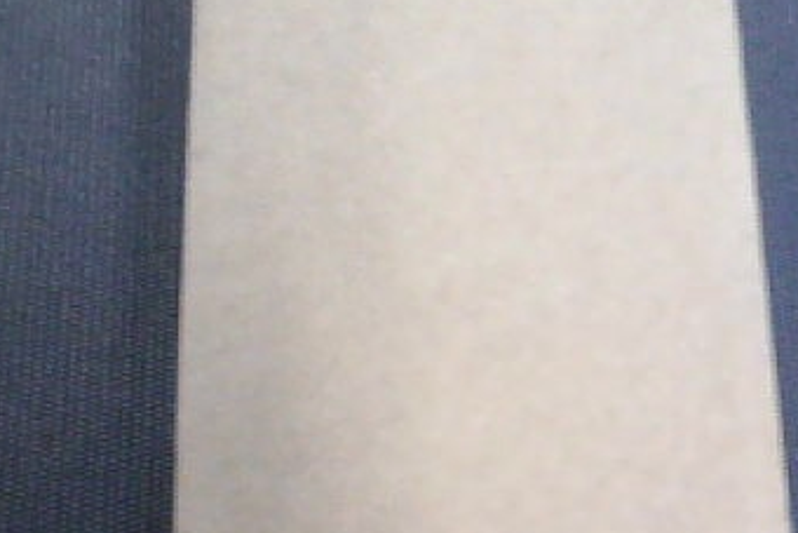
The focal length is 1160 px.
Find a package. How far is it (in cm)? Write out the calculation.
Pixel: (477, 477)
Endpoints: (177, 474), (785, 474)
Span in the image = 785 - 177 = 608 px
Physical span: about 4.7 cm
Distance = focal length * physical span / span in the image = 1160 * 4.7 / 608 = 9.0 cm
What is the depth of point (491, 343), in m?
0.09
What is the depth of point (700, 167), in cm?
9.7
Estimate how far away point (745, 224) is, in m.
0.10
